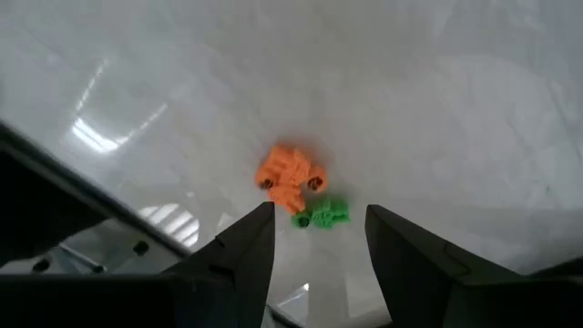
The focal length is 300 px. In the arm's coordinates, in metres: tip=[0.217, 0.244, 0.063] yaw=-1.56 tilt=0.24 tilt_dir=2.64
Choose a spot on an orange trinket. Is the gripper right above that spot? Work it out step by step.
Orange trinket: at (288, 177)
Going straight down, the gripper lands at: (324, 151)
Error right in the picture ≈ -0.018 m
Error up in the picture ≈ -0.015 m
Picture right, in the arm's axes = (cos(yaw), sin(yaw)) = (cos(-1.56), sin(-1.56)) = (0.011, -1.000)
Picture up, in the arm's axes = (-sin(yaw), cos(yaw)) = (1.000, 0.011)
Move = error right × picture right + error up × picture up = -0.018 × (0.011, -1.000) + (-0.015) × (1.000, 0.011) = (-0.015, 0.018) m
Goal = tip + move = (0.217, 0.244) + (-0.015, 0.018) = (0.202, 0.262) m
Distance to move = √((-0.015)² + 0.018²) = 0.023 m
Lined up (within 0.02 m)? 0.023 ≥ 0.02, so no
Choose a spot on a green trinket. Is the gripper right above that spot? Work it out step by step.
Green trinket: at (322, 216)
Going straight down, the gripper lands at: (324, 151)
Error right in the picture ≈ 0.002 m
Error up in the picture ≈ -0.040 m
Picture right, in the arm's axes = (cos(yaw), sin(yaw)) = (cos(-1.56), sin(-1.56)) = (0.011, -1.000)
Picture up, in the arm's axes = (-sin(yaw), cos(yaw)) = (1.000, 0.011)
Move = error right × picture right + error up × picture up = 0.002 × (0.011, -1.000) + (-0.040) × (1.000, 0.011) = (-0.040, -0.002) m
Goal = tip + move = (0.217, 0.244) + (-0.040, -0.002) = (0.177, 0.242) m
Distance to move = √((-0.040)² + (-0.002)²) = 0.040 m
Lined up (within 0.02 m)? 0.040 ≥ 0.02, so no
